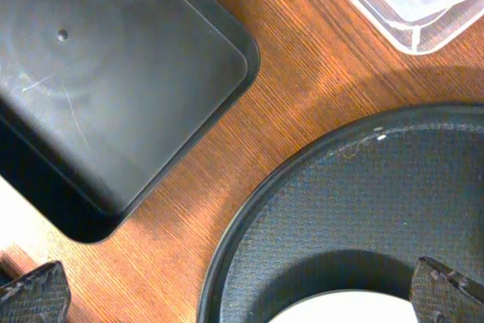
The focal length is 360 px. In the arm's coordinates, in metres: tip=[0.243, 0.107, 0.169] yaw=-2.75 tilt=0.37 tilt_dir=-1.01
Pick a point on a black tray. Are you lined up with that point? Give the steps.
Black tray: pixel (451, 183)
Where the gripper would land: (257, 177)
Offset right in the picture ≈ 0.145 m
Offset up in the picture ≈ -0.002 m
Picture right, in the arm's axes = (cos(yaw), sin(yaw)) = (cos(-2.75), sin(-2.75)) = (-0.924, -0.382)
Picture up, in the arm's axes = (-sin(yaw), cos(yaw)) = (0.382, -0.924)
Move = offset right × picture right + offset up × picture up = 0.145 × (-0.924, -0.382) + (-0.002) × (0.382, -0.924) = (-0.135, -0.054) m
Target = tip + move = (0.243, 0.107) + (-0.135, -0.054) = (0.108, 0.053) m
Distance to move = √((-0.135)² + (-0.054)²) = 0.145 m
Lined up (within 0.02 m)? 0.145 ≥ 0.02, so no
